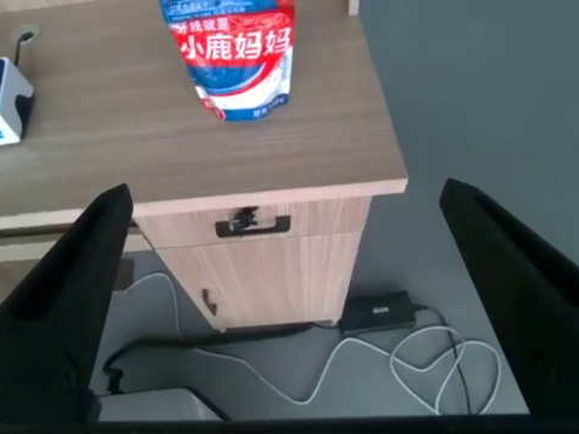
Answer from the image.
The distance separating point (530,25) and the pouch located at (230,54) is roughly 1864 mm.
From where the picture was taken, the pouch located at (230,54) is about 463 mm away.
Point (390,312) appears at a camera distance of 1108 mm.
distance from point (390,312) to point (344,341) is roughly 149 mm
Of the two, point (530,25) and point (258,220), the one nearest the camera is point (258,220).
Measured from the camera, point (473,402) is 1004 mm away.
